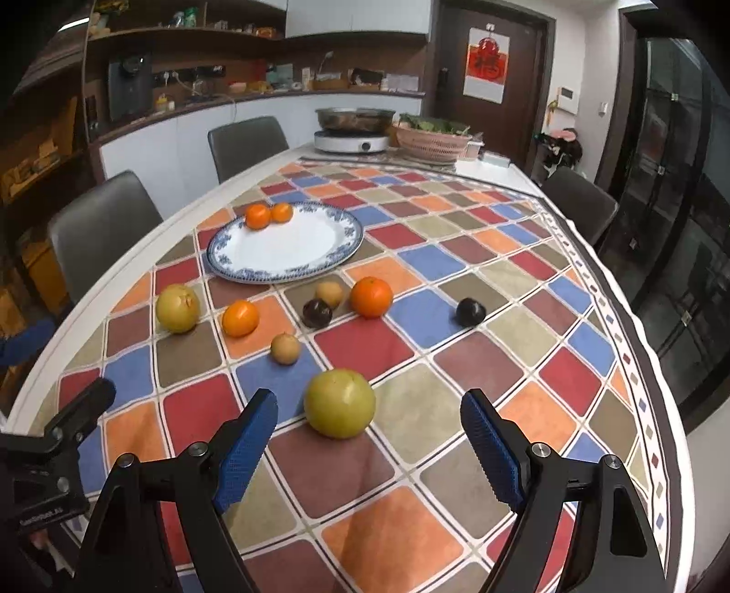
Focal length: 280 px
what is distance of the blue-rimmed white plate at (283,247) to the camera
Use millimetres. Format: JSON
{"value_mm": 356}

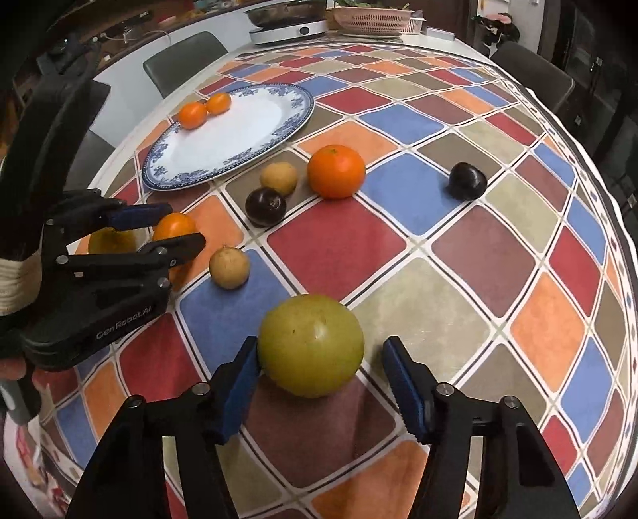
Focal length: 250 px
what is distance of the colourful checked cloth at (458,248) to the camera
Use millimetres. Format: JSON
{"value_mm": 143}

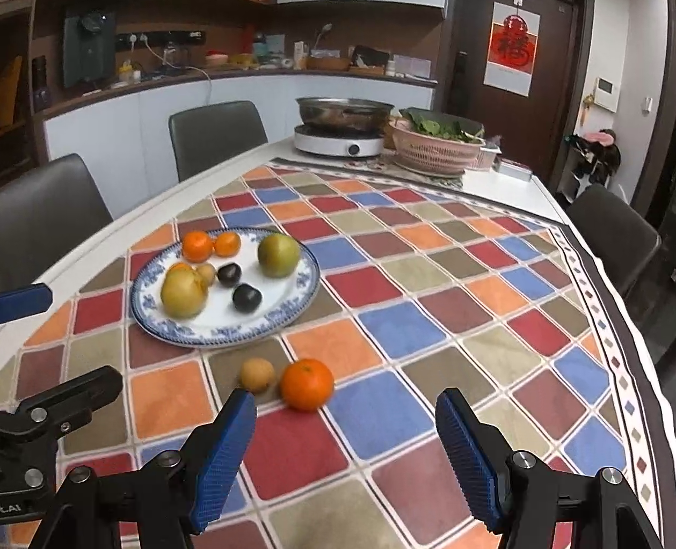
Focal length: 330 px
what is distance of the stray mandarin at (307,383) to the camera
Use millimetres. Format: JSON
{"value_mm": 224}

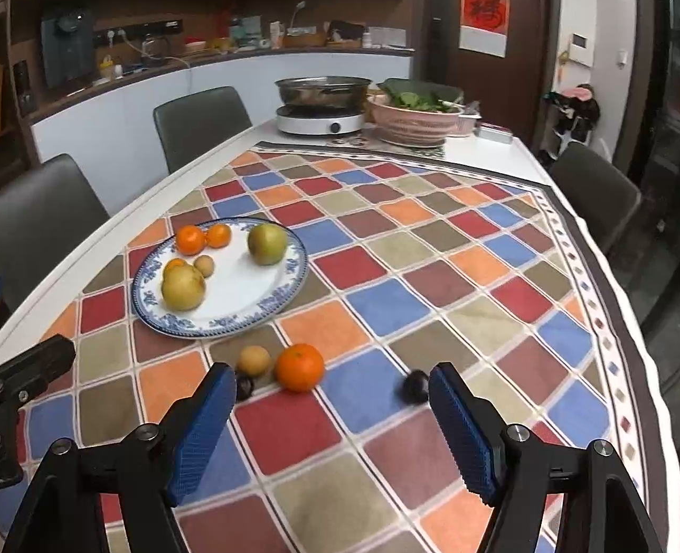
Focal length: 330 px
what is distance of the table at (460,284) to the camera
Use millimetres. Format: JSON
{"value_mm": 366}

